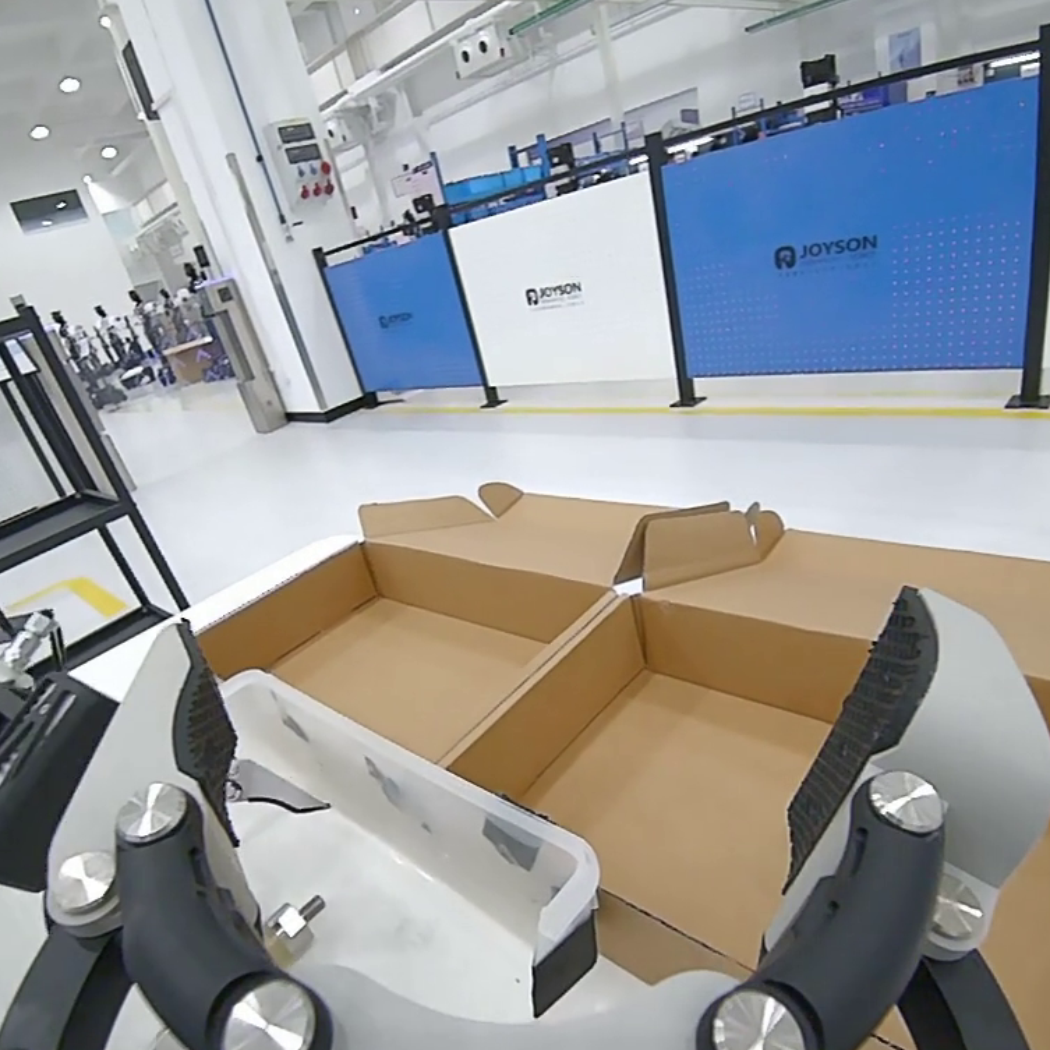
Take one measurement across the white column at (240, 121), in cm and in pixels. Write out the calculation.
Real size ~ 87.2 cm
Opposite edges: (167, 146), (314, 98)
Size in the image = sqrt((314 - 167)**2 + (146 - 98)**2) = 155 px
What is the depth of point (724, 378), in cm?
320.0
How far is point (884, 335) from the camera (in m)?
2.632
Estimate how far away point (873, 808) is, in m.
0.077
